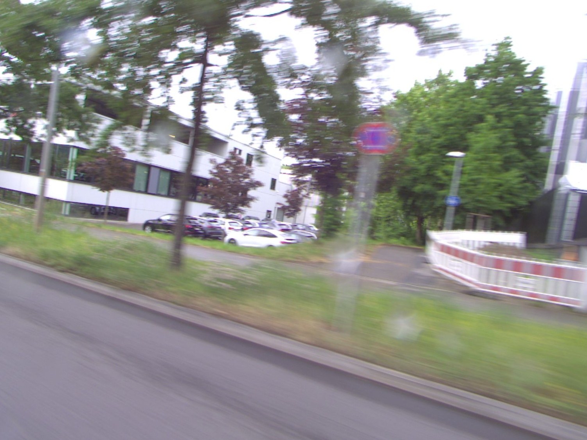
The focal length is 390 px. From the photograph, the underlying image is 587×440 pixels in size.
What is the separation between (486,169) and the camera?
1771cm

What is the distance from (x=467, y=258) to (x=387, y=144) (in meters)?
6.78

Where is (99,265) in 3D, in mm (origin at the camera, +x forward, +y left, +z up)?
(7617, 3931, -879)

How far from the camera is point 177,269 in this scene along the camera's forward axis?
8093 millimetres

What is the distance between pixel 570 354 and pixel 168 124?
30.7 feet

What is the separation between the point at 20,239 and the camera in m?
9.57

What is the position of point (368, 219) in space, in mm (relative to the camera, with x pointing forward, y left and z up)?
(23316, -4443, 7)

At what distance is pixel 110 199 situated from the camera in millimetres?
31359

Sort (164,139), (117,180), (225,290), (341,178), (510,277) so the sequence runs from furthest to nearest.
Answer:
(117,180)
(341,178)
(510,277)
(164,139)
(225,290)

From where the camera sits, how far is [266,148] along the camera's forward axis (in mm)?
11036

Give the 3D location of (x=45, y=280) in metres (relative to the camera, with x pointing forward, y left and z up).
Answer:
(7.18, 4.77, -1.11)

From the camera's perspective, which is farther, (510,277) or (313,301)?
(510,277)

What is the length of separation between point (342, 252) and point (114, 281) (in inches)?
363

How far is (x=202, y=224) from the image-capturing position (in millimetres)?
28051

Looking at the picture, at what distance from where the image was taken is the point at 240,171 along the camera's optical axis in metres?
26.0

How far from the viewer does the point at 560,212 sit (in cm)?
1452

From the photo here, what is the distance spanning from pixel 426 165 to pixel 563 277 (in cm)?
1310

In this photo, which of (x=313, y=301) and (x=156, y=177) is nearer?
(x=313, y=301)

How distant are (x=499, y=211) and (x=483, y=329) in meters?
18.2

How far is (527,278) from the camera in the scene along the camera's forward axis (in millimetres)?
11514

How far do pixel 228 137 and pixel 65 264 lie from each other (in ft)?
17.1

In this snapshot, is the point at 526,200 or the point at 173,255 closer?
the point at 173,255

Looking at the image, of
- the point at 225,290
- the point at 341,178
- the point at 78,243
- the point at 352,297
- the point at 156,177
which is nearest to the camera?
the point at 225,290
